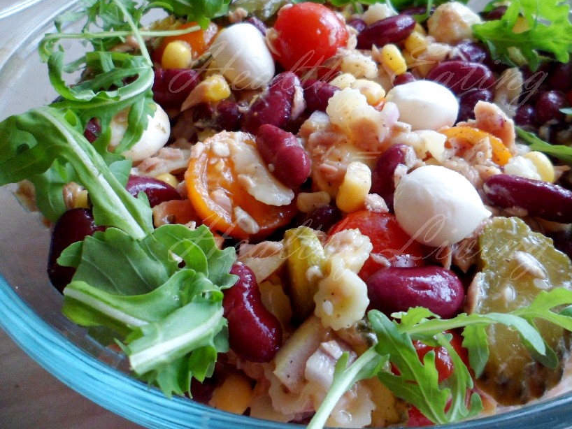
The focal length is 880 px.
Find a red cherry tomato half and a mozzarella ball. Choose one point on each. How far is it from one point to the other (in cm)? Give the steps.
Red cherry tomato half: at (384, 242), depth ≈ 17.9 cm
Mozzarella ball: at (438, 206), depth ≈ 17.5 cm
Gap across the image ≈ 1.3 cm
Depth gap = 17.9 − 17.5 = 0.4 cm
Total distance = √(gap across the image² + depth gap²) = √(1.3² + 0.4²) = 1.4 cm
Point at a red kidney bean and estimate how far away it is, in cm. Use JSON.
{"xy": [535, 197], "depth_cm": 18.3}
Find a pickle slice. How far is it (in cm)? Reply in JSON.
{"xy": [513, 291], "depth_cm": 17.1}
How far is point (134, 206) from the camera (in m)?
0.166
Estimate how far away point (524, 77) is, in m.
0.227
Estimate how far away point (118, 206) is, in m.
0.164
